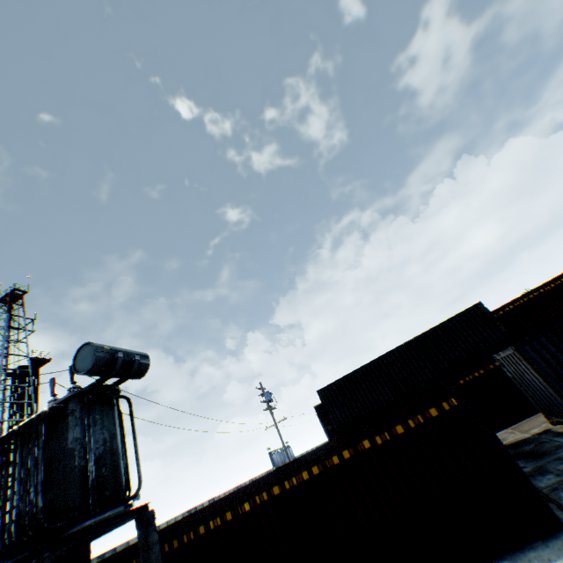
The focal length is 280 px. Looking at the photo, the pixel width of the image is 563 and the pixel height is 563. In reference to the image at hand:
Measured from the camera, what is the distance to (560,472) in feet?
23.7

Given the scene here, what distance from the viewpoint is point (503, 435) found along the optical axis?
1296 cm

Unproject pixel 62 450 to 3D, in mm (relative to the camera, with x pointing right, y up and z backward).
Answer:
(-5127, -3971, -6602)

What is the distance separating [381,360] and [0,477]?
59.5 ft

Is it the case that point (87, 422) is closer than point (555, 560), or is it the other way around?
point (555, 560)

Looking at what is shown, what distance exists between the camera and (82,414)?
688cm

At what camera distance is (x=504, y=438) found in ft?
40.6

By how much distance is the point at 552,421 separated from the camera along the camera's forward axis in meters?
10.8

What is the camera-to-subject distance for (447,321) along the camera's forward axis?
60.0ft

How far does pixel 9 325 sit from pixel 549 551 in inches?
1899

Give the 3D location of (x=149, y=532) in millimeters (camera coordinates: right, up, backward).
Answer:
(-3186, -6043, -6773)

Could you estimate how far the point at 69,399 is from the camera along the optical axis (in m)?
7.13

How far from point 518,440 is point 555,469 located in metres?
4.47

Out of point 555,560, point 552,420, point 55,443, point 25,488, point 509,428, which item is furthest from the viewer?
point 509,428

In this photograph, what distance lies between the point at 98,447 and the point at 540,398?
14.6 m

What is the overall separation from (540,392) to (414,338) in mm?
8374

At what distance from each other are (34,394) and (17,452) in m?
35.1

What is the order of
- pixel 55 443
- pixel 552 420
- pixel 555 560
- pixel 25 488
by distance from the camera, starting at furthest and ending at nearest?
pixel 552 420 > pixel 55 443 > pixel 25 488 > pixel 555 560

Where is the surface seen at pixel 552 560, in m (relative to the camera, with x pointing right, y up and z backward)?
(4.50, -4.64, -4.68)

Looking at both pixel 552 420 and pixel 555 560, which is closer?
pixel 555 560

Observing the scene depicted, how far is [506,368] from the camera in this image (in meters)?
11.9

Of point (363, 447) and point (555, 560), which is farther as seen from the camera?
point (363, 447)

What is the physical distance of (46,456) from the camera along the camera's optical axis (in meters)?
6.73
